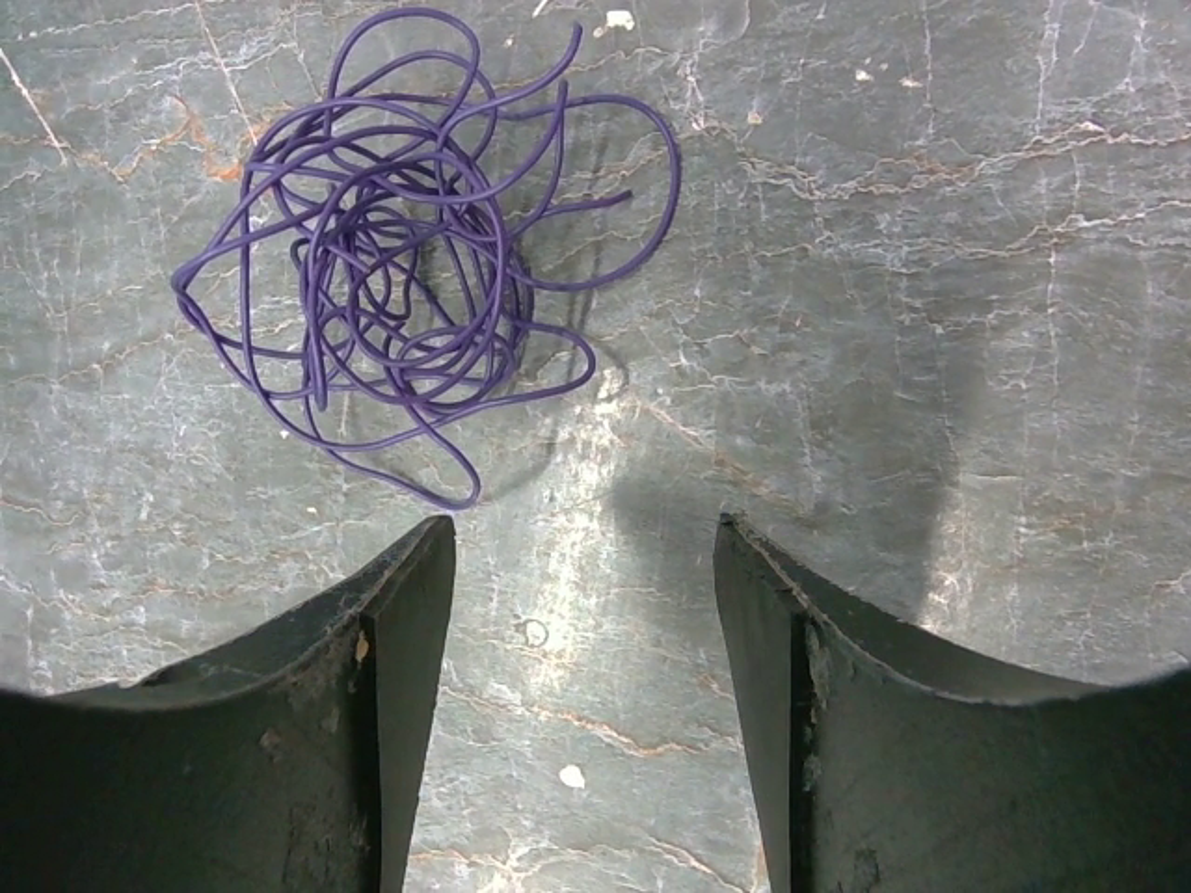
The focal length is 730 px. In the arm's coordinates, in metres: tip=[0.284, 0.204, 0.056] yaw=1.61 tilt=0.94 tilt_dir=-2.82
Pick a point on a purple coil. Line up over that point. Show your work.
Purple coil: at (412, 196)
Going straight down, the gripper lands at: (642, 518)
Gap right in the image ≈ -0.041 m
Gap up in the image ≈ 0.077 m
Image right, in the arm's axes = (cos(yaw), sin(yaw)) = (cos(1.61), sin(1.61)) = (-0.039, 0.999)
Image up, in the arm's axes = (-sin(yaw), cos(yaw)) = (-0.999, -0.039)
Move = gap right * image right + gap up * image up = -0.041 * (-0.039, 0.999) + 0.077 * (-0.999, -0.039) = (-0.075, -0.044) m
Goal = tip + move = (0.284, 0.204) + (-0.075, -0.044) = (0.209, 0.160) m
Distance to move = sqrt((-0.075)^2 + (-0.044)^2) = 0.087 m
Lined up before moving (within 0.02 m)? 0.087 >= 0.02, so no
